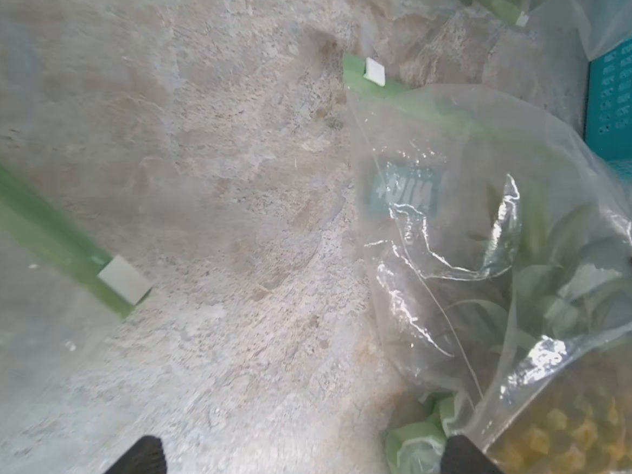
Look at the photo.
### Compute the distance along the gripper's forward axis from the finger tips to the white slider at (375, 69). (in cm) Roughly is fine.
16 cm

### Which way is the white slider at (375, 69) from the fingertips, left or right, and how far in cm? Roughly is fine.
right 4 cm

